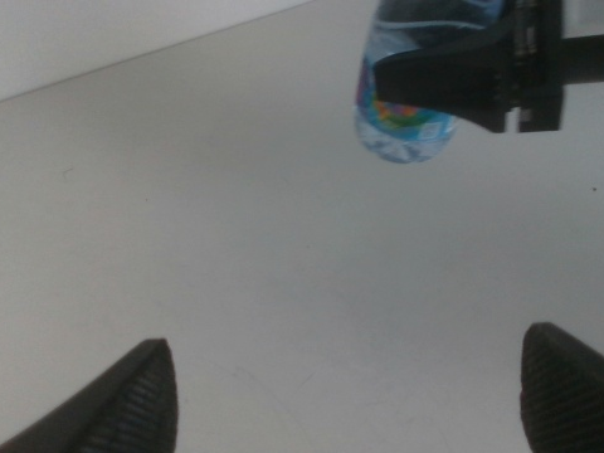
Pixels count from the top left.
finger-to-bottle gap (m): 0.20
